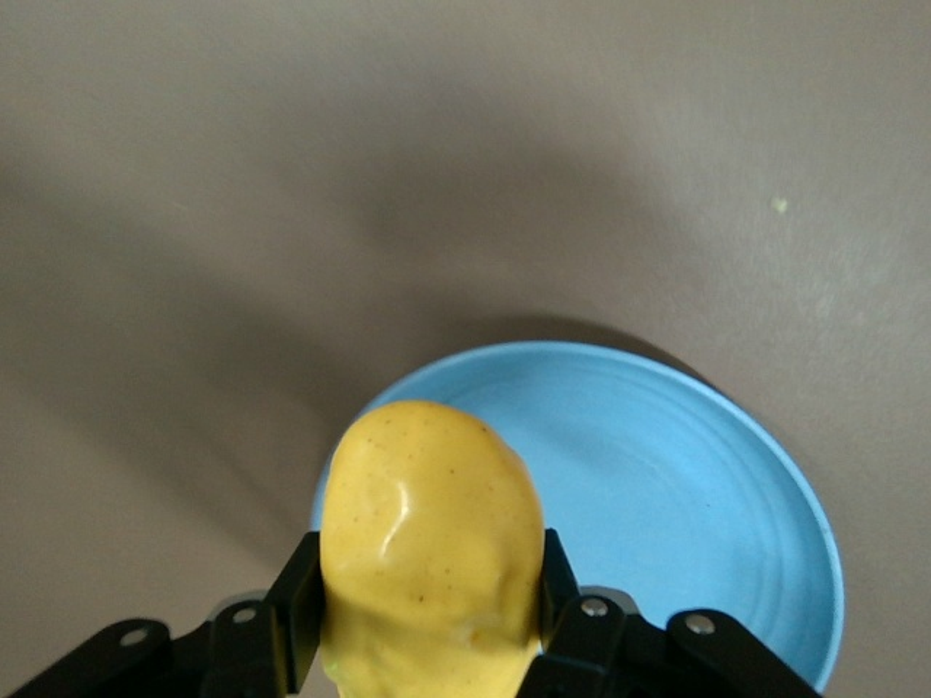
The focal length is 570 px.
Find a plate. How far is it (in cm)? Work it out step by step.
Location: (677, 505)
Opposite edges: (428, 366), (842, 593)
Span in pixels = sqrt((842 - 428)^2 + (593 - 366)^2) = 472 px
Physical span: about 15.7 cm
Depth = focal length * physical span / span in pixels = 570 * 15.7 / 472 = 19.0 cm
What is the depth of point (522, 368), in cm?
20.1
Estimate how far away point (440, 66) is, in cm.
19.5
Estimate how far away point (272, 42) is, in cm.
20.8
